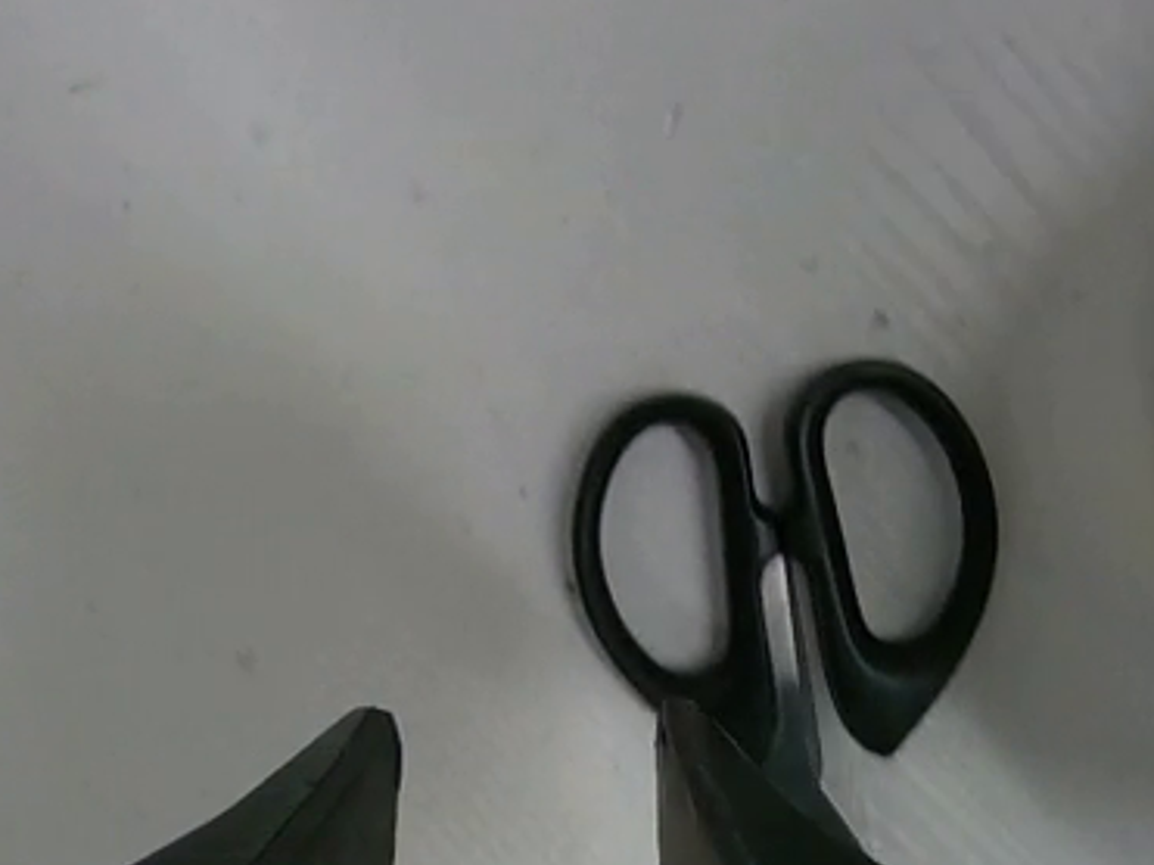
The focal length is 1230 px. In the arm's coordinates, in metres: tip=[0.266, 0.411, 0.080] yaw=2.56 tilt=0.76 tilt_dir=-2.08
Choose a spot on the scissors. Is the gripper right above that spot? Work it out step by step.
Scissors: at (782, 549)
Where the gripper would land: (558, 655)
Gap right in the image ≈ 0.035 m
Gap up in the image ≈ 0.017 m
Image right, in the arm's axes = (cos(yaw), sin(yaw)) = (cos(2.56), sin(2.56)) = (-0.836, 0.549)
Image up, in the arm's axes = (-sin(yaw), cos(yaw)) = (-0.549, -0.836)
Move = gap right * image right + gap up * image up = 0.035 * (-0.836, 0.549) + 0.017 * (-0.549, -0.836) = (-0.039, 0.005) m
Goal = tip + move = (0.266, 0.411) + (-0.039, 0.005) = (0.227, 0.416) m
Distance to move = sqrt((-0.039)^2 + 0.005^2) = 0.039 m
Lined up (within 0.02 m)? 0.039 >= 0.02, so no
